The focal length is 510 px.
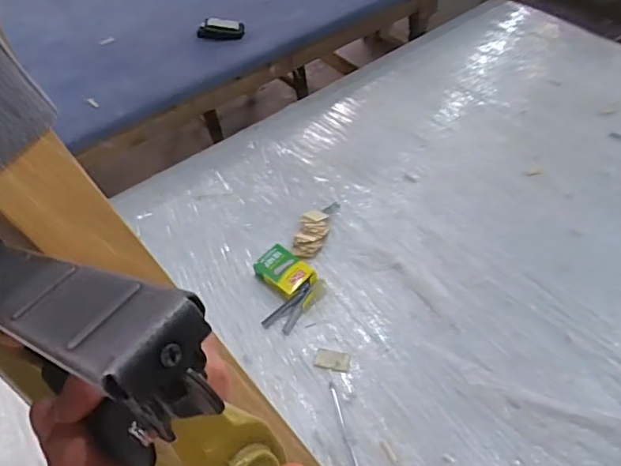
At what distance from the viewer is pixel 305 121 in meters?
1.363

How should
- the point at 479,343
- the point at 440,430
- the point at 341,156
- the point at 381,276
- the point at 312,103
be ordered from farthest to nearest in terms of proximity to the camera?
the point at 312,103
the point at 341,156
the point at 381,276
the point at 479,343
the point at 440,430

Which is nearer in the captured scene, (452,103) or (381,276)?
(381,276)

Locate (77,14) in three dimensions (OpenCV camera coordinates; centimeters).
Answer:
(-69.5, -65.2, 151.4)

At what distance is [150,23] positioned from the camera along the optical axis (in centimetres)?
150.6

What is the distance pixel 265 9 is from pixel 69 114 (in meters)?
0.671

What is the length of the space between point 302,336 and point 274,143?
0.560 meters

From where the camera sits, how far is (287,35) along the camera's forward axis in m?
1.380

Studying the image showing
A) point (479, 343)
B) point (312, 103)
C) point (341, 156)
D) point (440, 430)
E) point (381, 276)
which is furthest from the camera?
point (312, 103)

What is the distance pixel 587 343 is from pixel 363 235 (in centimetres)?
46.2

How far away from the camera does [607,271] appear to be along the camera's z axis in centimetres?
97.9

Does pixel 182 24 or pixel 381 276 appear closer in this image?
pixel 381 276

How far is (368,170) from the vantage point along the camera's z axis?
1232 mm

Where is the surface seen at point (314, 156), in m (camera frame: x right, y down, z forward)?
(0.011, -0.193, 1.283)

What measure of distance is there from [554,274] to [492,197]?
0.680ft

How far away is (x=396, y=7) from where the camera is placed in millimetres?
1572

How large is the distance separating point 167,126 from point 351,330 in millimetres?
771

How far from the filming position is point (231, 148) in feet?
4.295

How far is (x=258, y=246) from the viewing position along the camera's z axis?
1099 millimetres

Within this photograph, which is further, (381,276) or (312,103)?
(312,103)

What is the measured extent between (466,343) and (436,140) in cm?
53.7

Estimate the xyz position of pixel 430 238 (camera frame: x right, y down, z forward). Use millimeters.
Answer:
(258, 13, 1093)

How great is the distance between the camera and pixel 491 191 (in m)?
1.115
